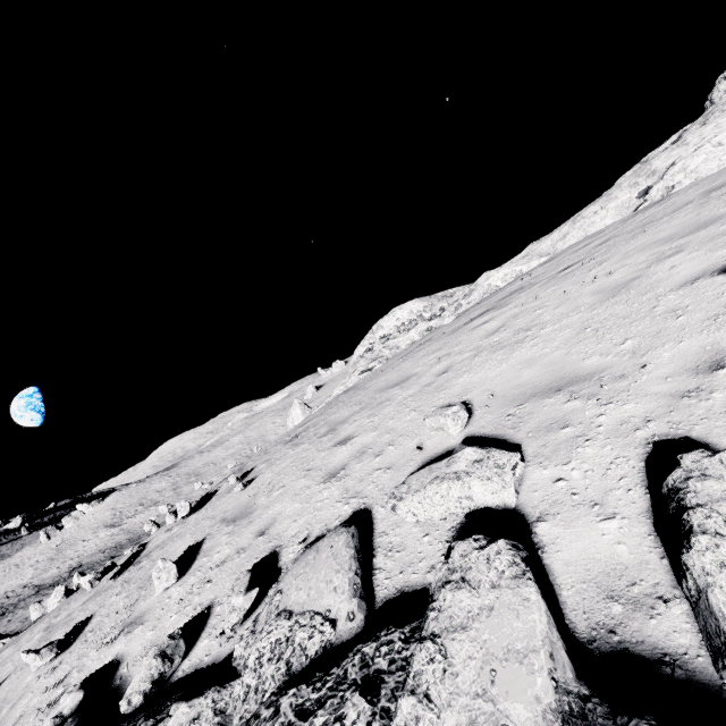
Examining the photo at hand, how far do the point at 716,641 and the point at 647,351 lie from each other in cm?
297

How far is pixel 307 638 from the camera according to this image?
2896 mm

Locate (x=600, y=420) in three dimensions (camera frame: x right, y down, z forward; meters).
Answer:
(2.25, 0.54, 3.44)

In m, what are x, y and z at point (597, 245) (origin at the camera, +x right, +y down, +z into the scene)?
(5.74, -2.88, 8.90)

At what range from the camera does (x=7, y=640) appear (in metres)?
20.8

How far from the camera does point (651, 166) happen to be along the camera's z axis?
446 inches

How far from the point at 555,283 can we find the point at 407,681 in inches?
310

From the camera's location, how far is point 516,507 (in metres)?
3.15

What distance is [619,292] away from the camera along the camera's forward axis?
5.53m

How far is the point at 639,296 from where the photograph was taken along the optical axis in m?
5.05

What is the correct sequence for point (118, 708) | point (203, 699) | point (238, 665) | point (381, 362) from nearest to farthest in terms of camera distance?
point (203, 699)
point (238, 665)
point (118, 708)
point (381, 362)

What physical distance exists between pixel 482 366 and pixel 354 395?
4414mm

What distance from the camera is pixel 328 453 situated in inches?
269

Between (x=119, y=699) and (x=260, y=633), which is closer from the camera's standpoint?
(x=260, y=633)

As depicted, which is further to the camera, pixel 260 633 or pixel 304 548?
pixel 304 548

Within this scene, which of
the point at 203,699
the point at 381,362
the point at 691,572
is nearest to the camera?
the point at 691,572

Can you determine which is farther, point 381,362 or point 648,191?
point 381,362

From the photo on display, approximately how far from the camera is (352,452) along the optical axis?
20.4ft

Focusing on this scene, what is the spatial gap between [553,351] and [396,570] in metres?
3.66

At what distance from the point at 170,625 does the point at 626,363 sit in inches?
256

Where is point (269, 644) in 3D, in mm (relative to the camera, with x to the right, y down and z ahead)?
(-774, 2333, 3004)

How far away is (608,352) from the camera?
433cm

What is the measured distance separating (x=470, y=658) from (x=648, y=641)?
97 centimetres
